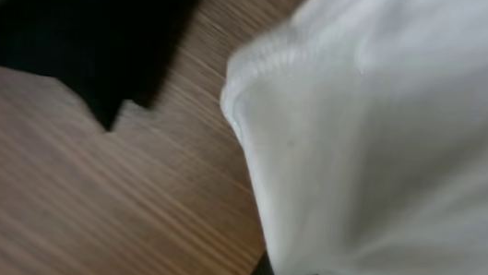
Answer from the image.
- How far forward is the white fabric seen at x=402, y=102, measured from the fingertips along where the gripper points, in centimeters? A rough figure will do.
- roughly 4 cm
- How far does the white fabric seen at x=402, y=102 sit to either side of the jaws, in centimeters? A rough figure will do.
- right 4 cm
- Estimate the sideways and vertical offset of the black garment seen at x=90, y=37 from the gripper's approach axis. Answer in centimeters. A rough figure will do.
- left 6 cm and up 6 cm
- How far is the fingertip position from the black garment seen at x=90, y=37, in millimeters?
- roughly 95 mm
